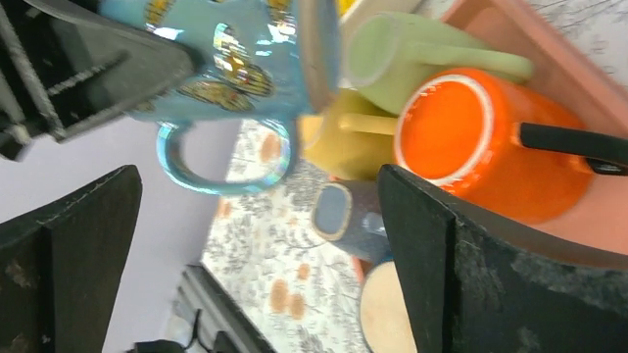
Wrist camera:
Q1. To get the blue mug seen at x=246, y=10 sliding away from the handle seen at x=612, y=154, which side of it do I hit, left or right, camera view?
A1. right

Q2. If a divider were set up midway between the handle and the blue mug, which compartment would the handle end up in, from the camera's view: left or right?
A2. right

